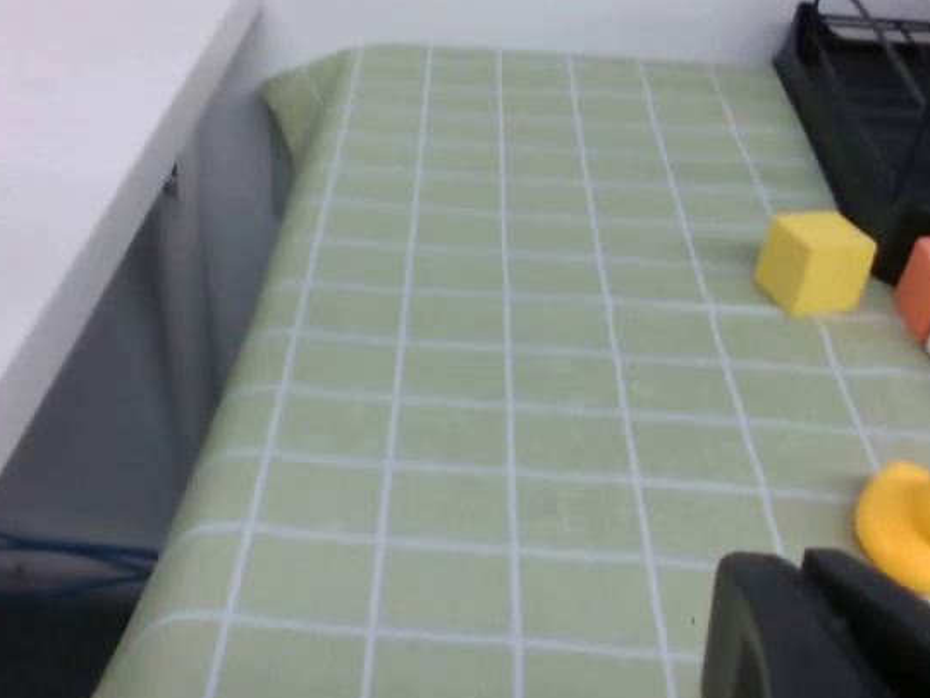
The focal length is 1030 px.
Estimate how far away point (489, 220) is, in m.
0.553
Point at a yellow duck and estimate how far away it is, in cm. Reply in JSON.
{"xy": [898, 516], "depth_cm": 36.2}
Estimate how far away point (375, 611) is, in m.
0.349
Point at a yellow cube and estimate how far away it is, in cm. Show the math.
Position in the image: (817, 257)
Edge pixels: (797, 315), (831, 212)
Apparent size = √((831 - 797)² + (315 - 212)²) = 108 px
Physical size ≈ 5.2 cm
Depth = focal length · physical size / apparent size = 1030 · 5.2 / 108 = 49.6 cm
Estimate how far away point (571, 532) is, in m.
0.379
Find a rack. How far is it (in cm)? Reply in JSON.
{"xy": [860, 73], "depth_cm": 67.5}
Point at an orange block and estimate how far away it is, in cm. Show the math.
Position in the image: (920, 282)
Edge pixels: (918, 239), (918, 341)
Apparent size = 341 - 239 = 102 px
Physical size ≈ 4.7 cm
Depth = focal length · physical size / apparent size = 1030 · 4.7 / 102 = 47.5 cm
